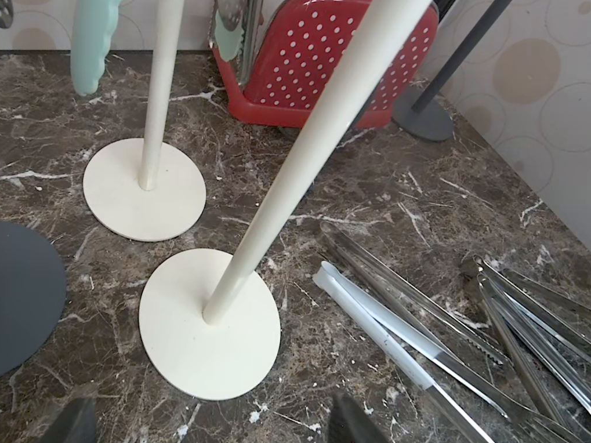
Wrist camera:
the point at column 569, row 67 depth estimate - 0.739 m
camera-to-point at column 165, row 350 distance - 0.335 m
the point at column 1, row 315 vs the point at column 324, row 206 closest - The point at column 1, row 315
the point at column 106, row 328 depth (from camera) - 0.324 m
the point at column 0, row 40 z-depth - 0.455 m
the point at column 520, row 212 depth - 0.694 m
